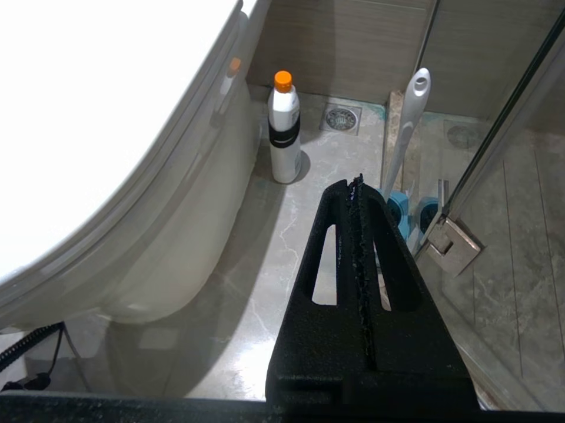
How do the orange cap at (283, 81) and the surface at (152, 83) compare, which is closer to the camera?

The surface at (152, 83)

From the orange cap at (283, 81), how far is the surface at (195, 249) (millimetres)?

About 300 millimetres

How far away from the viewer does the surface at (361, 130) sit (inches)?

About 32.4 inches

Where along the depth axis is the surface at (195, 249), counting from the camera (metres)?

About 0.627 metres

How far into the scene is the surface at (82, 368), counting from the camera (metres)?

About 0.613 metres

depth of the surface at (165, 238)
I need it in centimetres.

About 53.5 centimetres

